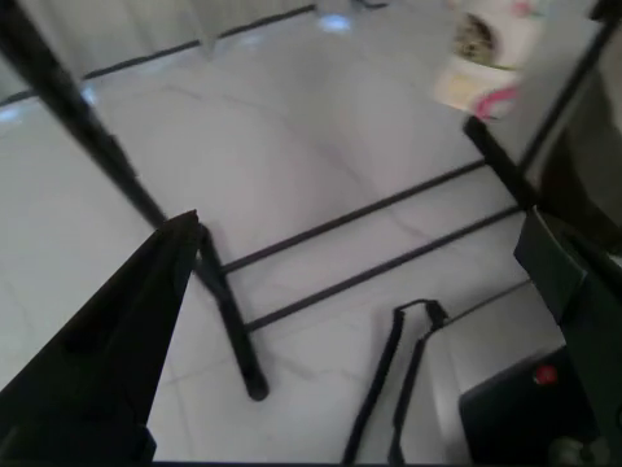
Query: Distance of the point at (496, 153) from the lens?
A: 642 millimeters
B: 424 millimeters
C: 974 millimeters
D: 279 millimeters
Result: C: 974 millimeters
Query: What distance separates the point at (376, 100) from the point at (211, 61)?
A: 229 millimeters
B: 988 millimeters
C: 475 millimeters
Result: C: 475 millimeters
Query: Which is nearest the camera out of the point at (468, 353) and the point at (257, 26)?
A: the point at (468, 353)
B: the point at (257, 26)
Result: A: the point at (468, 353)
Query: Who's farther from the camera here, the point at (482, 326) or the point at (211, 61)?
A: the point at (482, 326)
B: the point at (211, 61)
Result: B: the point at (211, 61)
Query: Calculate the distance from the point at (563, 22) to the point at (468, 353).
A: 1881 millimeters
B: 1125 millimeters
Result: B: 1125 millimeters
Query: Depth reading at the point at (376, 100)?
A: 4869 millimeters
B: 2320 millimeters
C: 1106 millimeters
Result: C: 1106 millimeters
